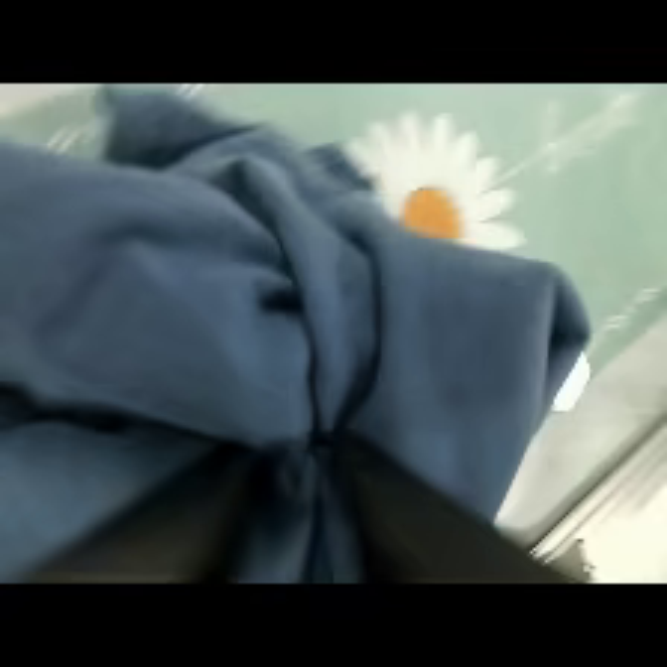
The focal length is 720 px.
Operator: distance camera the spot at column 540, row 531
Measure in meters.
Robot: Along the camera's viewing axis, the spot at column 540, row 531 is 0.42 meters out.
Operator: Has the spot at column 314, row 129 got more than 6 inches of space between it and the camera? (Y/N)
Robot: Y.
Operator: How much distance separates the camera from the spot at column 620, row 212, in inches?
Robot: The spot at column 620, row 212 has a depth from the camera of 18 inches.
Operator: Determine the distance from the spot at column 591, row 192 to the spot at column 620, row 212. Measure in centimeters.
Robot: The vector from the spot at column 591, row 192 to the spot at column 620, row 212 has a length of 3 centimeters.
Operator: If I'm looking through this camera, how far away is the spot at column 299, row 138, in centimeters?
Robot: Along the camera's viewing axis, the spot at column 299, row 138 is 35 centimeters out.
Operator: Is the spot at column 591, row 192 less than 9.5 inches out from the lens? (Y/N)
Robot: N.
